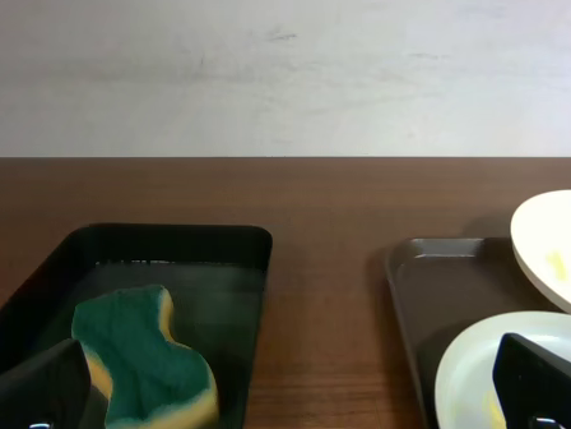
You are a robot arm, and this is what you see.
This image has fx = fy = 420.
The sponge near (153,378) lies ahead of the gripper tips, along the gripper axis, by 11.1 centimeters.
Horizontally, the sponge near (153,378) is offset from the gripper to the left.
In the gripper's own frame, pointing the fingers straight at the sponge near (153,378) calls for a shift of 8.5 centimeters left and 12.9 centimeters down.
